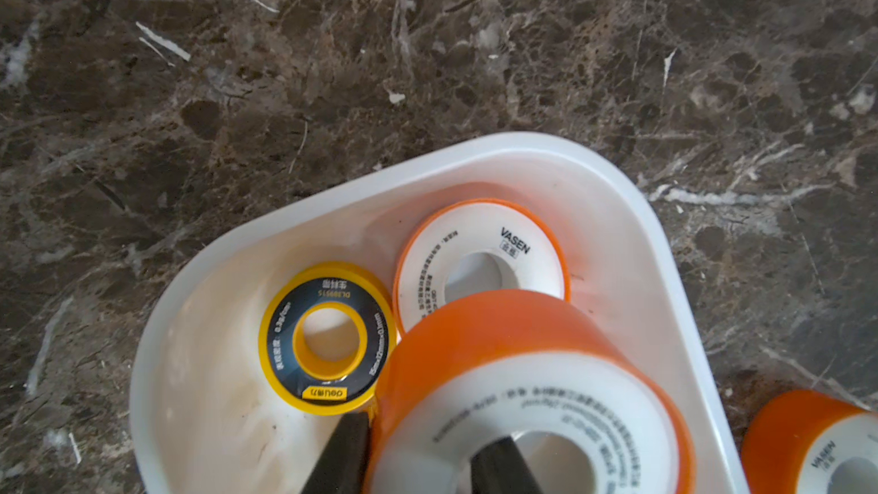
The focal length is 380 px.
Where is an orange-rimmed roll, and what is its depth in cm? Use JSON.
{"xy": [508, 365], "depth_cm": 7.5}
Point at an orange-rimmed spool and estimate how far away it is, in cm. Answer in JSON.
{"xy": [485, 237], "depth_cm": 15.3}
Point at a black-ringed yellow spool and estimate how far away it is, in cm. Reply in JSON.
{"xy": [325, 387], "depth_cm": 15.2}
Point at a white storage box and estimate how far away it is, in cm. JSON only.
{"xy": [226, 449], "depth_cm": 13.0}
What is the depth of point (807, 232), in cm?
19.7
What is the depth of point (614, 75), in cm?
18.8
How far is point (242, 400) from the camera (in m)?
0.147
